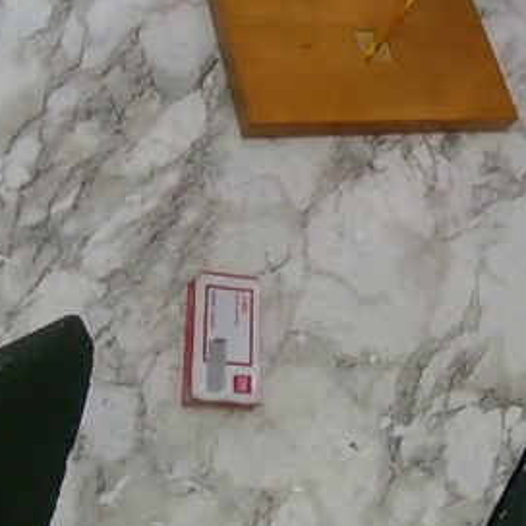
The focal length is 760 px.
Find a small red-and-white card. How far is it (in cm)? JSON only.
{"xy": [223, 300], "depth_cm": 40.7}
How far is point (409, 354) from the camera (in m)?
0.460
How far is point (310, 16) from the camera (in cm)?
50.9
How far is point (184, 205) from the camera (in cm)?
43.6
